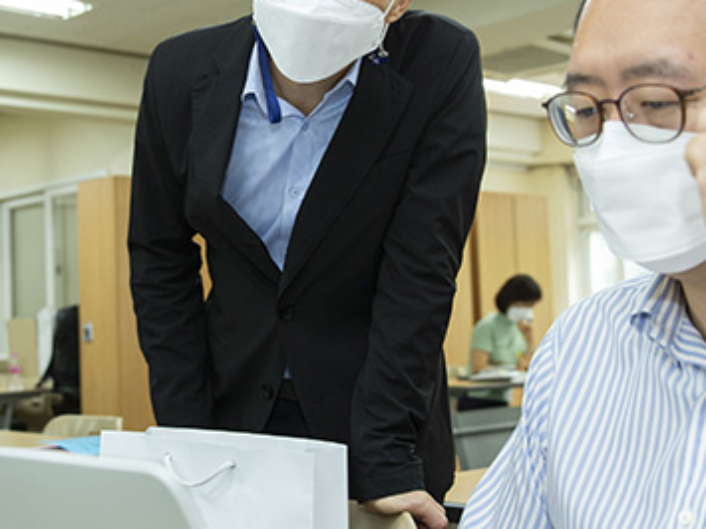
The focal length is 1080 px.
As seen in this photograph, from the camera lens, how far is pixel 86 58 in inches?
314

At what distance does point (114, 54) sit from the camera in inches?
321

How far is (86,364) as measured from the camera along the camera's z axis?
23.6ft

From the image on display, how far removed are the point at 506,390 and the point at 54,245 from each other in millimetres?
4083

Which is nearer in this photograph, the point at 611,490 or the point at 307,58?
the point at 611,490

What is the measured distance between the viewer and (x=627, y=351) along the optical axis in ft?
3.76

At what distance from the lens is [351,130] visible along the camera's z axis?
1.68 meters

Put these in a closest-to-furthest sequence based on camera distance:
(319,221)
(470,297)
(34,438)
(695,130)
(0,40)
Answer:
(695,130) < (319,221) < (34,438) < (0,40) < (470,297)

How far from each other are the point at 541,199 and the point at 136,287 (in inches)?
361

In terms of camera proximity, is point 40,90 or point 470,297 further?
point 470,297

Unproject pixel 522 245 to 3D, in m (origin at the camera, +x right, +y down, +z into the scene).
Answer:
(1.56, -0.18, 10.40)

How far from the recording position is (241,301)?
1739 mm

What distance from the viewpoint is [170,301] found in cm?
178

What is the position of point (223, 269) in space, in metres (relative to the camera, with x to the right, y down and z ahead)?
(-0.21, 0.01, 1.78)

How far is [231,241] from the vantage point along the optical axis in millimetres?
1723

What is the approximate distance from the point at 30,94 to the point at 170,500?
25.2ft

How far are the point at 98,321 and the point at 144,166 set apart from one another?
5478mm

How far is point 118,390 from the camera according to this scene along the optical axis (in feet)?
22.7

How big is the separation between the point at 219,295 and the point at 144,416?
5.41 meters

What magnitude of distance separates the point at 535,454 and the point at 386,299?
0.51m

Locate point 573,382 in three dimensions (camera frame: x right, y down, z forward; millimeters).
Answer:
(230, 124, 1180)

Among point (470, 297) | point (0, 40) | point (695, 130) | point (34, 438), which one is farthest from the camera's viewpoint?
point (470, 297)

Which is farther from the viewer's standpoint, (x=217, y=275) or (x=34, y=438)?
(x=34, y=438)
